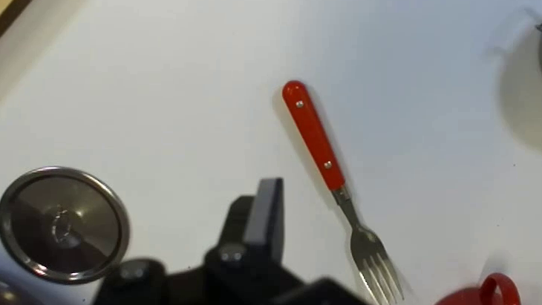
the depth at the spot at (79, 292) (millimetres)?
463 millimetres

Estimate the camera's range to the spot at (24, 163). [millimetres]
426 millimetres

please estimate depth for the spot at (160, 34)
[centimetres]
38.4 centimetres

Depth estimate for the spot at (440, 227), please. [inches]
16.3 inches

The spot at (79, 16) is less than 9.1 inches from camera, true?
no

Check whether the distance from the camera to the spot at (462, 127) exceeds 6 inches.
yes

